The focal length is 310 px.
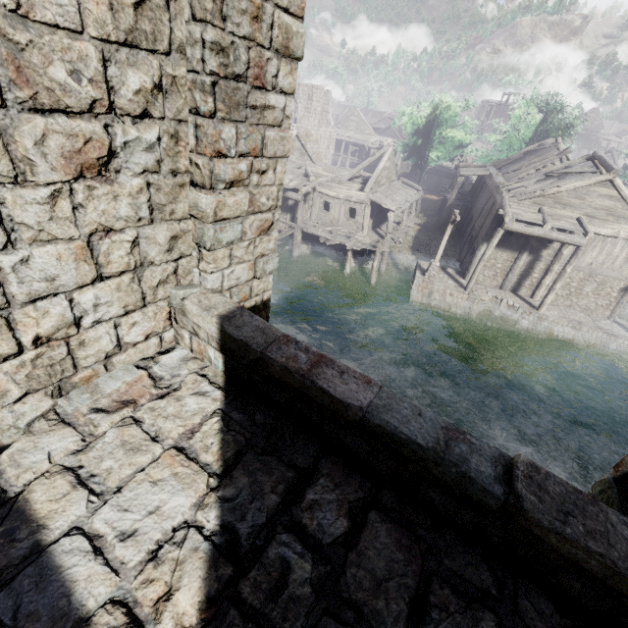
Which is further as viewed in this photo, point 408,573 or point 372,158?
point 372,158

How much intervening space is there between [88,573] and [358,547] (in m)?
1.99

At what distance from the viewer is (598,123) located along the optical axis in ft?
191

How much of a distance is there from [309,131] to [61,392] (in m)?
42.2

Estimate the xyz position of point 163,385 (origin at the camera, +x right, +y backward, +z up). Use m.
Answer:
(-1.75, -3.64, -0.82)

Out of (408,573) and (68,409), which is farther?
(68,409)

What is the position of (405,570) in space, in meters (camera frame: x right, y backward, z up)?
(0.74, -2.52, -2.06)

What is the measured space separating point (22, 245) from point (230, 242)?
192 centimetres

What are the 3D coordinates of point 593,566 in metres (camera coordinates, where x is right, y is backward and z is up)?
(1.99, -2.24, -1.80)

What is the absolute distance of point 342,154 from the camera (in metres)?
49.8

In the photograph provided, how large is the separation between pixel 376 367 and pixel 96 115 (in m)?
14.8

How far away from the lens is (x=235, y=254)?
409 cm

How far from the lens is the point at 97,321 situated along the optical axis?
128 inches

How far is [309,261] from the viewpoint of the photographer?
85.5 feet

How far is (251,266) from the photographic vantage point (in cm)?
448

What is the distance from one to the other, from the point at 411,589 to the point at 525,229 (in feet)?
70.7

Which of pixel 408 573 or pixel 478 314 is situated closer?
pixel 408 573

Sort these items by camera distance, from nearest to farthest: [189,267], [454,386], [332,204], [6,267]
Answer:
1. [6,267]
2. [189,267]
3. [454,386]
4. [332,204]

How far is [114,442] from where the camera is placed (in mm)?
2994

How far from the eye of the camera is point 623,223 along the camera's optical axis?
19.1 metres

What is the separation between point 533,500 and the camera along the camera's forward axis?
93.4 inches

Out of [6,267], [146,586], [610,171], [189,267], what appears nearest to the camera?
[146,586]

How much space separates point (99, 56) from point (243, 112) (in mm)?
1262
